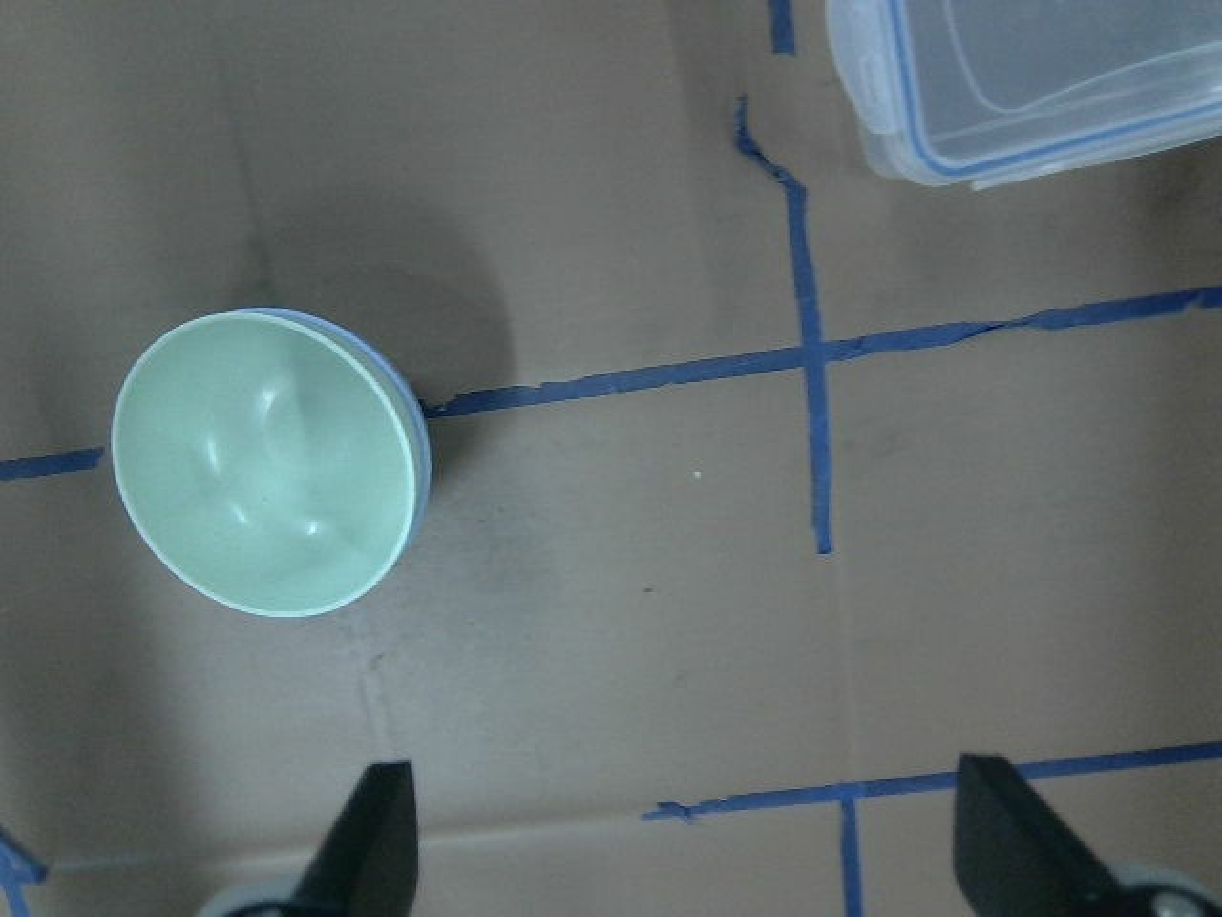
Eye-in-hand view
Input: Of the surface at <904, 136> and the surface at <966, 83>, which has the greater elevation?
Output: The surface at <904, 136>
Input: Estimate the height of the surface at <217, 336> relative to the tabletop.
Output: 4.8 cm
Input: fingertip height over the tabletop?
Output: 27.8 cm
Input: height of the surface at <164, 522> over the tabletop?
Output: 5.0 cm
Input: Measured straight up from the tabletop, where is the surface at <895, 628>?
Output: 0.0 cm
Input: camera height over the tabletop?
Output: 42.1 cm
